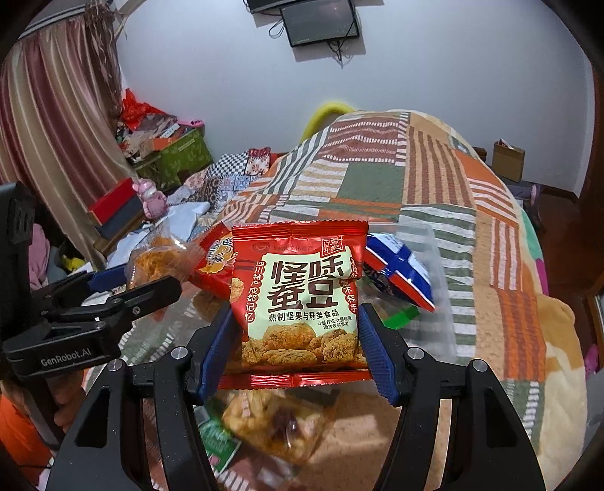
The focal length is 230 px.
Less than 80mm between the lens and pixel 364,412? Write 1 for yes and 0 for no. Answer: 0
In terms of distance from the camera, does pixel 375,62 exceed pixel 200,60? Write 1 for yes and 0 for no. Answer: 0
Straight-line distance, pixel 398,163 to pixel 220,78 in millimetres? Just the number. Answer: 1489
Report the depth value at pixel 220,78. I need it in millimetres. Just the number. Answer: 1218
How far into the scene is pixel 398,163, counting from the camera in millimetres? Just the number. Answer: 384
